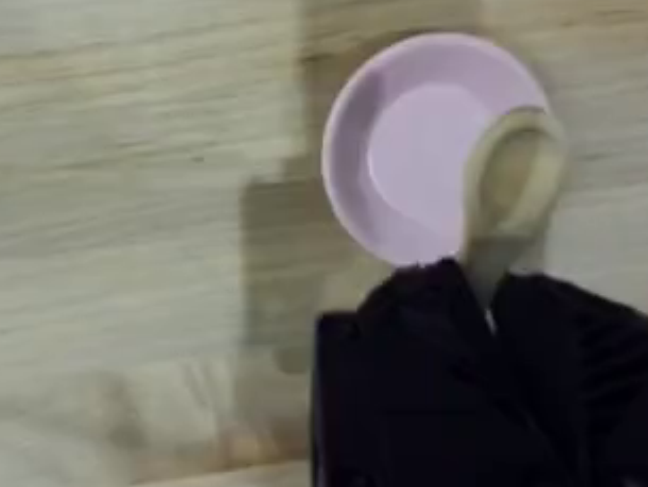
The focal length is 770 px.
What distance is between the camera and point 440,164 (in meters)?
0.264

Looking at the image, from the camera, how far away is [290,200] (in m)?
0.265

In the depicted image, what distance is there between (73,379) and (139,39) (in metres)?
0.119

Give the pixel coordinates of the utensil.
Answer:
(515,181)

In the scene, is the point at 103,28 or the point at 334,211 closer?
the point at 103,28

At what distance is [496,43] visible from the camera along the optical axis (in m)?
0.262

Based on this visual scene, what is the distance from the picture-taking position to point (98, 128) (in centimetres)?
25.0

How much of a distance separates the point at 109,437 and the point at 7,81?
0.128 metres

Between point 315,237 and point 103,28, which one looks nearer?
point 103,28

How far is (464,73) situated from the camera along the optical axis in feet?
0.831

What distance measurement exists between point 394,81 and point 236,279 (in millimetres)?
86

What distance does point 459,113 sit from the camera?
259 mm

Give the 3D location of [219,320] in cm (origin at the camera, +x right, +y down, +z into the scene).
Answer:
(-3.7, 2.7, 27.2)

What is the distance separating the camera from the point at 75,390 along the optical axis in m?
0.271

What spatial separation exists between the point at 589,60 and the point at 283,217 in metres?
0.118

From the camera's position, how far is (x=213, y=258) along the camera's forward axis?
10.46 inches

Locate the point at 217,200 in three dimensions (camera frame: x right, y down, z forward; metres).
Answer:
(-0.036, -0.014, 0.261)

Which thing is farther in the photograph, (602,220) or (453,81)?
(602,220)
